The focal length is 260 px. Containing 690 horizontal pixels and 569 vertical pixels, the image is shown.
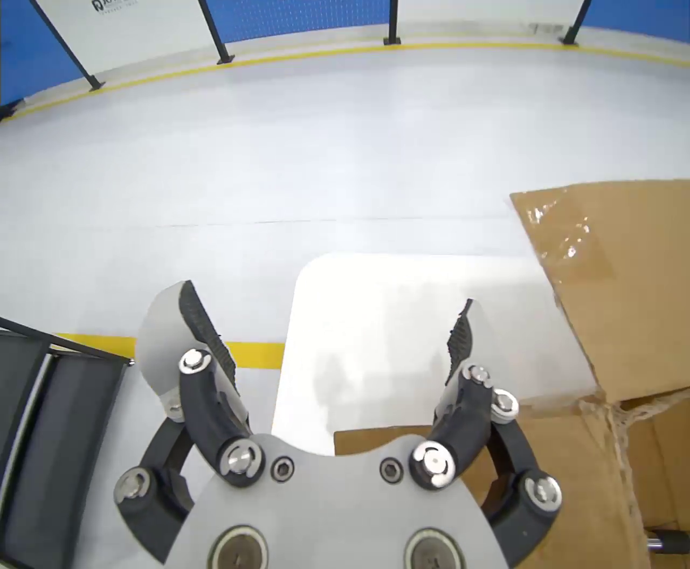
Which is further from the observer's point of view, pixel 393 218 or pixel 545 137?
pixel 545 137

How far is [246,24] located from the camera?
195.4 centimetres

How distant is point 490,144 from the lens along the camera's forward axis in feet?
4.590

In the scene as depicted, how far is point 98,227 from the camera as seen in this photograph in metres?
1.396

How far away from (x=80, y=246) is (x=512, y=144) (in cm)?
248.0

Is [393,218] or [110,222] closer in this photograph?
[393,218]

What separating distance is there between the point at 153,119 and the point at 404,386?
2.528 metres

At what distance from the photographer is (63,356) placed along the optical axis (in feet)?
3.355

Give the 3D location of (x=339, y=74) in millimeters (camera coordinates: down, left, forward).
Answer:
(-1630, -38, 1871)

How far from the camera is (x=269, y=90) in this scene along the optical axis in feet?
6.086

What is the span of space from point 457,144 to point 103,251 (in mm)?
2021

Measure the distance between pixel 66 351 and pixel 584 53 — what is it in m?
3.987

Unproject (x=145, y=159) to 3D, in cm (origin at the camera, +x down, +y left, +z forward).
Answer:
(-85.6, 123.6, 161.3)

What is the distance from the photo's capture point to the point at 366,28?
1.979 m

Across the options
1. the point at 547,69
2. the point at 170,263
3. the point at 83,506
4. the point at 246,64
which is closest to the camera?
the point at 83,506

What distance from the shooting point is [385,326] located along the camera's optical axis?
289 millimetres

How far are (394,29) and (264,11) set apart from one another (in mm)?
1040

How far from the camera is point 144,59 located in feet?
7.129

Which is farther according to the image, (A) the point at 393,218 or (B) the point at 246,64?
(B) the point at 246,64

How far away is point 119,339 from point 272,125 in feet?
4.911

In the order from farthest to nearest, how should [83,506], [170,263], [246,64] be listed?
[246,64], [170,263], [83,506]

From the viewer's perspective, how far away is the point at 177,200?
140.8 centimetres

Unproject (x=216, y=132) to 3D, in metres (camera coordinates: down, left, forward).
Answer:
(-1.048, 0.781, 1.663)
